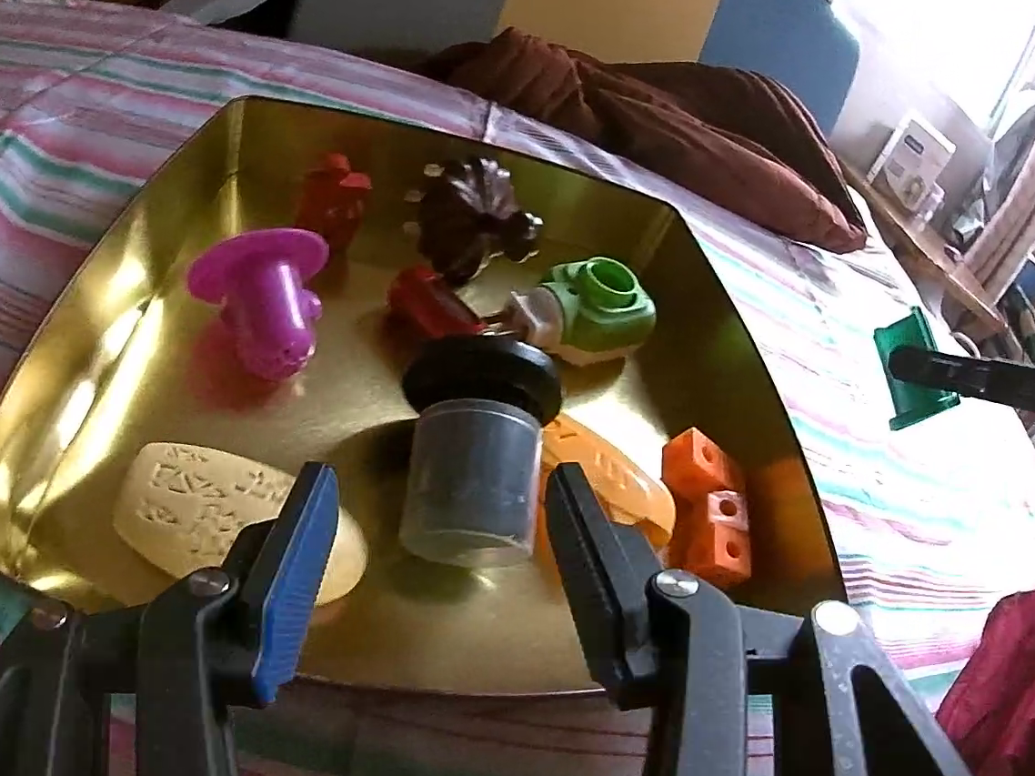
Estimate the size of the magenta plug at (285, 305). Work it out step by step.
True size ≈ 4.9 cm
Edge pixels: (234, 235), (315, 346)
Size in the image = √((315 - 234)² + (346 - 235)²) = 137 px
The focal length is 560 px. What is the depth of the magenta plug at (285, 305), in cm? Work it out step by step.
Depth = focal length × true size / size in the image = 560 × 4.9 / 137 = 20.0 cm
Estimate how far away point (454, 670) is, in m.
0.15
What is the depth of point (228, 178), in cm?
30.2
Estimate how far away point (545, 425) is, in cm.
19.0
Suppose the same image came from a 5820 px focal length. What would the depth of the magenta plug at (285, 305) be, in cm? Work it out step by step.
Depth = focal length × true size / size in the image = 5820 × 4.9 / 137 = 208.2 cm
